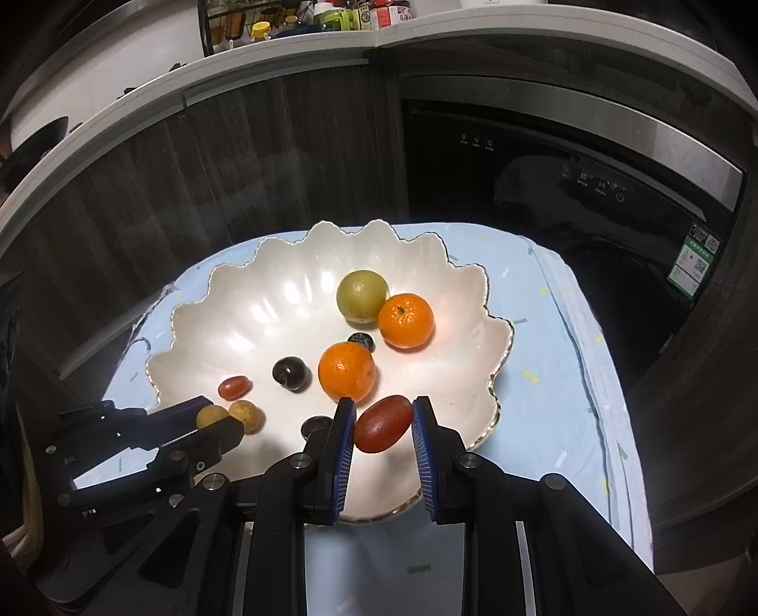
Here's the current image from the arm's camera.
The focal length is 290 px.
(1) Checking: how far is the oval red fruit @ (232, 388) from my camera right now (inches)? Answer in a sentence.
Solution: The oval red fruit @ (232, 388) has a depth from the camera of 8.8 inches.
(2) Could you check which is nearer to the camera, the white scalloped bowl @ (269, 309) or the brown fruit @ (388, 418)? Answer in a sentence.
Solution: Looking at the white scalloped bowl @ (269, 309) and the brown fruit @ (388, 418), the camera sits closer to the brown fruit.
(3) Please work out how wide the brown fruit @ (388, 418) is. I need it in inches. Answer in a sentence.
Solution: In reality, the brown fruit @ (388, 418) is 0.7 inches wide.
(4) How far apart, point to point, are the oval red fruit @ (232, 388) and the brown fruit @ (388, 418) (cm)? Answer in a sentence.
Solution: The direct distance between the oval red fruit @ (232, 388) and the brown fruit @ (388, 418) works out to 17.5 centimeters.
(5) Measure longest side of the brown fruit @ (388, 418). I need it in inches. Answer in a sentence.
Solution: The span of the brown fruit @ (388, 418) along its longest direction is 1.1 inches.
